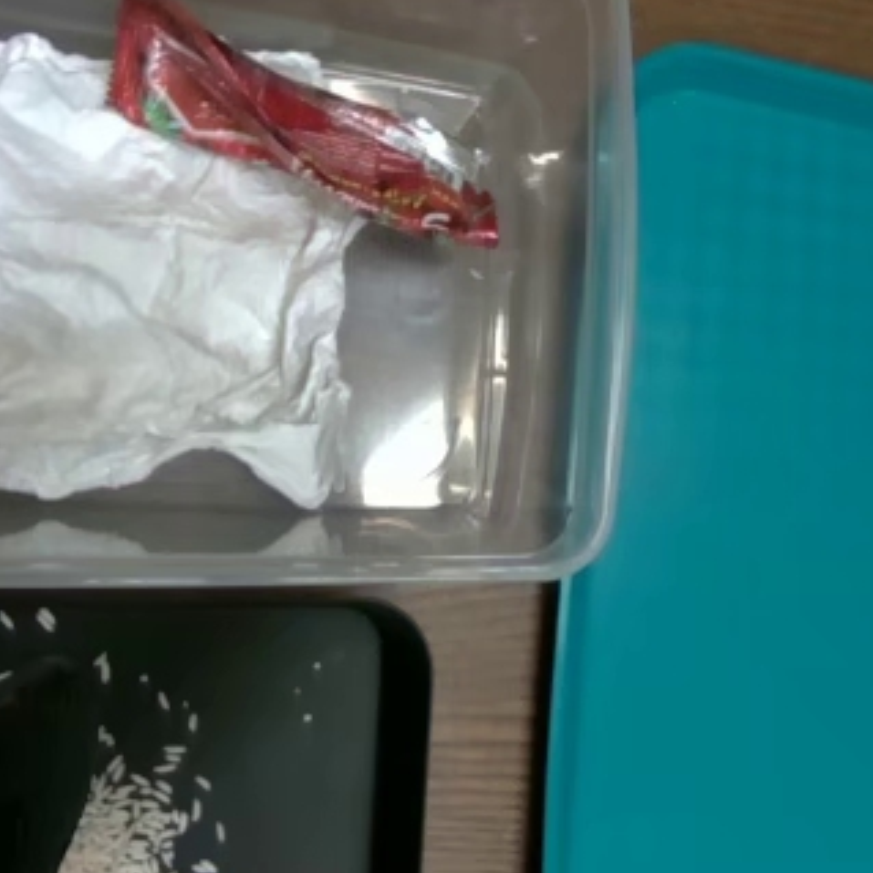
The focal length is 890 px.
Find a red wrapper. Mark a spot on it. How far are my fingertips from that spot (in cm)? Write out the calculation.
Where the fingertips would meet: at (514, 709), depth: about 9.5 cm
Red wrapper: at (195, 88), depth: about 28.3 cm
Ahead = object depth - fingertip depth = 28.3 - 9.5 = 18.8 cm
Right of the fingertips: about -10.4 cm
Down from the fingertips: about -13.1 cm
Distance = sqrt(ahead^2 + right^2 + down^2) = sqrt(18.8^2 + (-10.4)^2 + (-13.1)^2) = 25.2 cm
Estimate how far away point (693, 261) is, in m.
0.37
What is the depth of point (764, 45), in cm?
39.3
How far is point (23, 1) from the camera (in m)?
0.29
